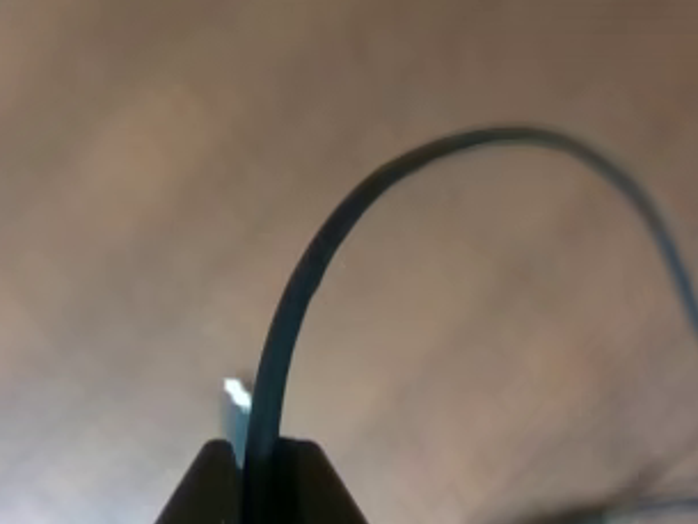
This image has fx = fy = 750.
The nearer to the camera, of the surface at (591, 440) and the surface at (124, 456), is the surface at (591, 440).
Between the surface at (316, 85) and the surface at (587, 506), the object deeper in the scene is the surface at (316, 85).
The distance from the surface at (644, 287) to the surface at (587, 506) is 79 millimeters.
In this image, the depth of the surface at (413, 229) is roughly 304 millimeters.
